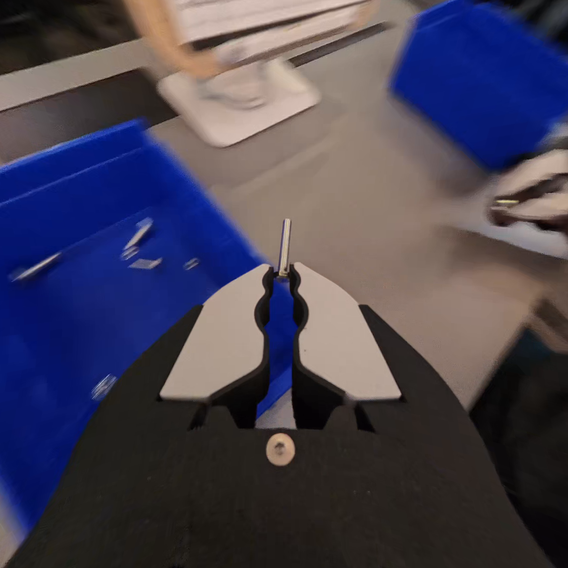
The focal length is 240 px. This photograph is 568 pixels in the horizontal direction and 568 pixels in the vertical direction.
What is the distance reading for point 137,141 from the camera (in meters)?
0.24

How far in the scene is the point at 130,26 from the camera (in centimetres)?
133.3

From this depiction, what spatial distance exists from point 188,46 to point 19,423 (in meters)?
0.34

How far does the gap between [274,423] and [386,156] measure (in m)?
0.45

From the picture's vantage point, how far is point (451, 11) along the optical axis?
0.45 meters

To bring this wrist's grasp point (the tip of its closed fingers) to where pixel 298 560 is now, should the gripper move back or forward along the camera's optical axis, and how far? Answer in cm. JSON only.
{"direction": "back", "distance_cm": 10.7}

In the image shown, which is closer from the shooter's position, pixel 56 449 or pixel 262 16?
pixel 56 449

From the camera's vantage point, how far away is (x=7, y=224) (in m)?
0.22

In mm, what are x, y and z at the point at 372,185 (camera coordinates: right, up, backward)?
(145, 161, -391)

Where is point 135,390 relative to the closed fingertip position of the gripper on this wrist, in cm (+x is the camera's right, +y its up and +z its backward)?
(-3.9, -3.8, 7.9)

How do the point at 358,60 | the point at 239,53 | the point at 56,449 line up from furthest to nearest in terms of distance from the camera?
1. the point at 358,60
2. the point at 239,53
3. the point at 56,449

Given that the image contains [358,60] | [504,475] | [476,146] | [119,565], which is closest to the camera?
[119,565]

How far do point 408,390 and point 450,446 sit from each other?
0.55 inches

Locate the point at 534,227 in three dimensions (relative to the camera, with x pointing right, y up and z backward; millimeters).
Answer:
(438, 98, -418)

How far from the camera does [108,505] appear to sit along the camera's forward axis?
0.04 m

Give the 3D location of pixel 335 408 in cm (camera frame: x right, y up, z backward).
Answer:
(1.4, -3.4, -6.6)

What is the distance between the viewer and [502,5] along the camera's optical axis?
1428 mm

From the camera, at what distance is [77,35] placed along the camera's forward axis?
1.25 meters

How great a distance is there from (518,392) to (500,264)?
221mm

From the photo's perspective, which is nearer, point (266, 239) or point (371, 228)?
point (266, 239)

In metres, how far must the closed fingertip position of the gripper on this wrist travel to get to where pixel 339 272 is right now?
0.20

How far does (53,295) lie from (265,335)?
306mm

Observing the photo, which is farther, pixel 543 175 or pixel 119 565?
pixel 543 175

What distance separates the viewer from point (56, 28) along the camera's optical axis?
123.5 cm

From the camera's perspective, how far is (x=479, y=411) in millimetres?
420

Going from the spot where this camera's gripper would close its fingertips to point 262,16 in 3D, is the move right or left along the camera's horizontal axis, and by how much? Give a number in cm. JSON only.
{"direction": "left", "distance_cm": 2.1}
